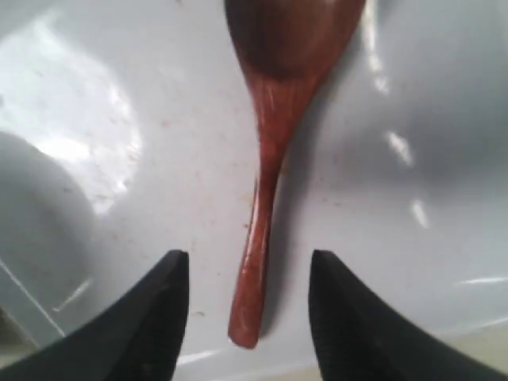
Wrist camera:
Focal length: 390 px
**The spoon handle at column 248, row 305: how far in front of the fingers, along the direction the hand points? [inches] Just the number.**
1.6

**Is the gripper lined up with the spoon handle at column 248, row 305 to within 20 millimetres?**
nope

